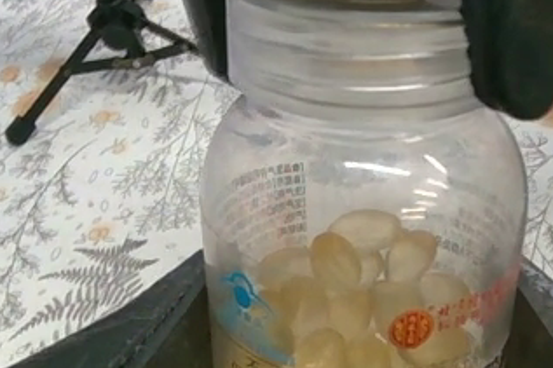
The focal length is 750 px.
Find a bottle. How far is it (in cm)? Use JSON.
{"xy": [363, 173], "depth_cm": 9.4}
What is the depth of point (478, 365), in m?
0.11
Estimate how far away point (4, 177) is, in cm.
54.5
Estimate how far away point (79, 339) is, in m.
0.10
